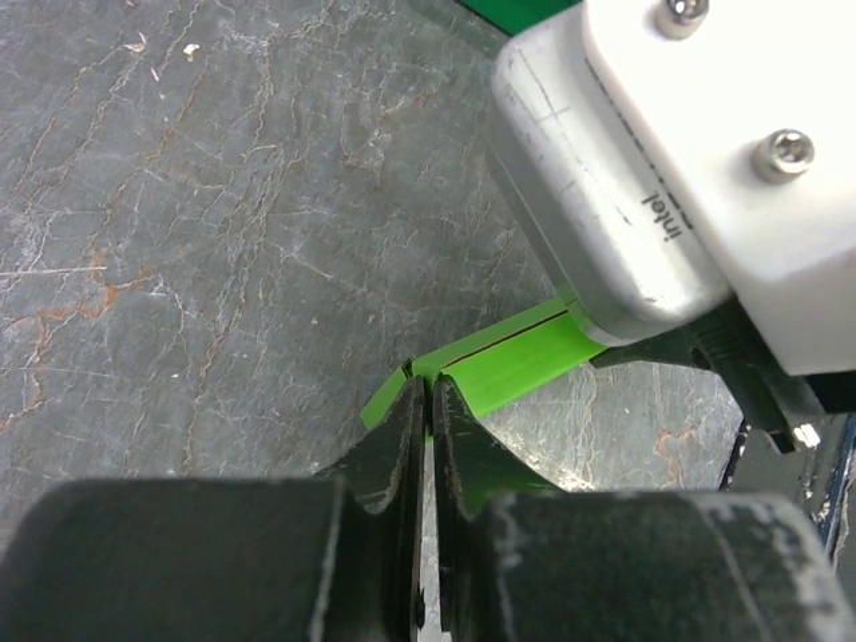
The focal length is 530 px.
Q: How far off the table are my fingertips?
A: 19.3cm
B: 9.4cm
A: B
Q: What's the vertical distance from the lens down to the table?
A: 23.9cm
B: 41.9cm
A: A
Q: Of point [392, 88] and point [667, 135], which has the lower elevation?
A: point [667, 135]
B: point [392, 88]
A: B
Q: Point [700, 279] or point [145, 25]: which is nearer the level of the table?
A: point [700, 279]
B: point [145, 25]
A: B
